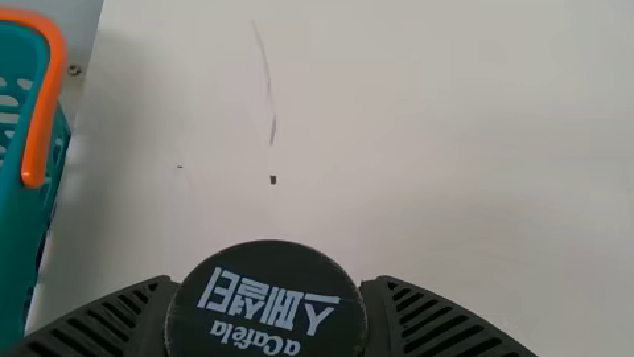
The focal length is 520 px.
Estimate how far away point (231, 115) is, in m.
0.34
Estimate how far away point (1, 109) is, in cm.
36.5
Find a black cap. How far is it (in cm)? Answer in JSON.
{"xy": [264, 331], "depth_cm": 9.9}
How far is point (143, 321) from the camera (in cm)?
10.5
